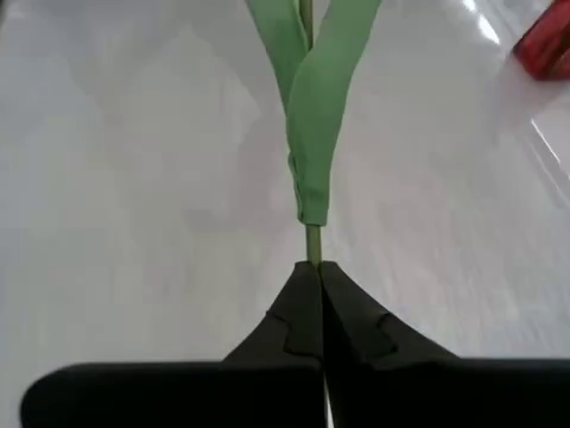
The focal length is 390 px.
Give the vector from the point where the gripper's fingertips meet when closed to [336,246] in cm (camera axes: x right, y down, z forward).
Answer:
(2.5, 0.2, 14.5)

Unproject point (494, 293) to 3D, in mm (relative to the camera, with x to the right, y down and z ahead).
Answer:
(139, 53, 254)

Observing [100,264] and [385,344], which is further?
[100,264]

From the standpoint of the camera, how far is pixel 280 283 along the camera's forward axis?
23.6 centimetres

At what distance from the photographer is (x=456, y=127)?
33.0cm

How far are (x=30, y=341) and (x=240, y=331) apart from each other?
112 mm

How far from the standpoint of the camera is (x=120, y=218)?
0.243 metres

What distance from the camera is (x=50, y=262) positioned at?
0.730 ft

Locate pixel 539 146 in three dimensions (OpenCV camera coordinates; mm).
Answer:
(222, -59, 333)

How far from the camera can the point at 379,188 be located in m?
0.285

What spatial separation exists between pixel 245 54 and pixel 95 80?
0.127m

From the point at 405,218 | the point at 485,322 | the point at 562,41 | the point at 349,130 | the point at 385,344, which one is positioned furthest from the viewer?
the point at 562,41

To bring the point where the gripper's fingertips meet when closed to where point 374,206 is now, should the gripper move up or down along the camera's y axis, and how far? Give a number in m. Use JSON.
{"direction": "up", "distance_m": 0.025}

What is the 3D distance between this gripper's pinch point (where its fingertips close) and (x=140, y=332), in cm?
14.2

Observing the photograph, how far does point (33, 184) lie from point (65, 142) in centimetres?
3.9

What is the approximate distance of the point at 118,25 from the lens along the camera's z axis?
0.336 metres

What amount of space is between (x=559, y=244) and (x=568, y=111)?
0.527ft

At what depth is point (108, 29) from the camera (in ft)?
1.089

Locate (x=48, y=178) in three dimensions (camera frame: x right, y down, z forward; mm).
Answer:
(-157, -23, 250)

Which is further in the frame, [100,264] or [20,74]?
[20,74]

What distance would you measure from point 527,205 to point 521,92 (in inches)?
5.45

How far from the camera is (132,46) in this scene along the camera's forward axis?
32.5 cm

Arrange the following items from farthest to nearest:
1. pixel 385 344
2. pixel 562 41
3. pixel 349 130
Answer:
pixel 562 41
pixel 349 130
pixel 385 344

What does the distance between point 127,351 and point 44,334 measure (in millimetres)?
46

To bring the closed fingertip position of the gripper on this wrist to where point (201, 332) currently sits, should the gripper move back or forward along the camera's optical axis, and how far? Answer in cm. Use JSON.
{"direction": "forward", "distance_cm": 10.5}

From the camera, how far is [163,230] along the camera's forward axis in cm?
24.3

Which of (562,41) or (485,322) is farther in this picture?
(562,41)
